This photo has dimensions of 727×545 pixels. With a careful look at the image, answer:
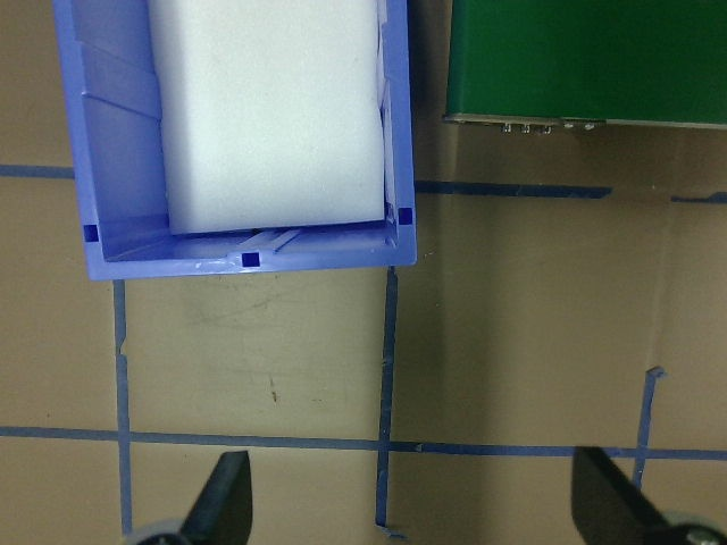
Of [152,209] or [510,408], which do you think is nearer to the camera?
[152,209]

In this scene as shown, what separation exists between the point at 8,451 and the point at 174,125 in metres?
0.35

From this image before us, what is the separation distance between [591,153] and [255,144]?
11.00 inches

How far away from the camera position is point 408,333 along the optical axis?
1.550 ft

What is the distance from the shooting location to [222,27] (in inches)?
15.63

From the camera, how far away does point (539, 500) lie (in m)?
0.50

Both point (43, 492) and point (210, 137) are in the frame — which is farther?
point (43, 492)

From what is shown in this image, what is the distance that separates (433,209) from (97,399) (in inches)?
13.89

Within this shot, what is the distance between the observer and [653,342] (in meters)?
0.47

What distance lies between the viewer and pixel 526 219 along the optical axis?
0.46m

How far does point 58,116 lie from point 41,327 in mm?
187

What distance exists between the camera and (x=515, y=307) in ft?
1.54

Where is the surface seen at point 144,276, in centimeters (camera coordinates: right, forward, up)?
(-13.6, 32.1, -0.2)

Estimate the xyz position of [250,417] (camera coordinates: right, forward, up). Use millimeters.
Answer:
(-109, 487, -134)

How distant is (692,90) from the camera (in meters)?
0.37

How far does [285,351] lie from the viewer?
0.48m

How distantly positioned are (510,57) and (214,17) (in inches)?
8.72

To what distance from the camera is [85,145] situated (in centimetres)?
31.2

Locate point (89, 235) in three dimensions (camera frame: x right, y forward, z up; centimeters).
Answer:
(-16.9, 31.8, 2.3)

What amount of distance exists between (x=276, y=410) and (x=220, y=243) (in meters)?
0.18

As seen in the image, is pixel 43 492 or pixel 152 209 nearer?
pixel 152 209
